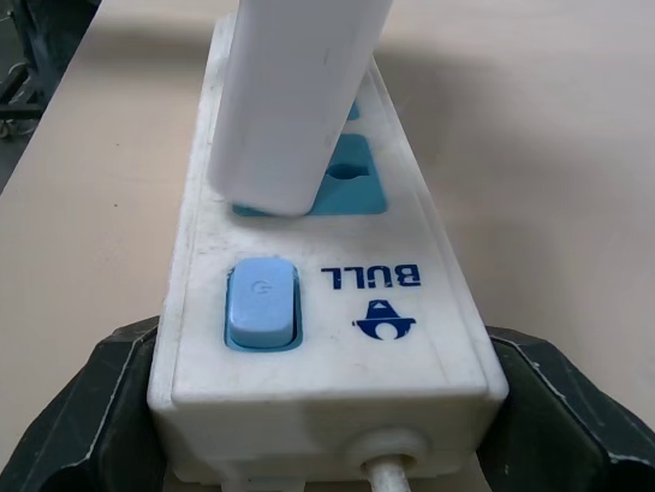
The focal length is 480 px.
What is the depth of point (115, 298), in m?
0.127
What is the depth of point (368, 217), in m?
0.096
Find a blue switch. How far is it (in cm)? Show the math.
Pixel: (258, 300)
Endpoints: (227, 303), (295, 303)
Size in the image = 295 - 227 = 68 px
True size ~ 1.1 cm
Distance from the camera = focal length * true size / size in the image = 480 * 1.1 / 68 = 7.8 cm
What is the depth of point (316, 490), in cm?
9.2
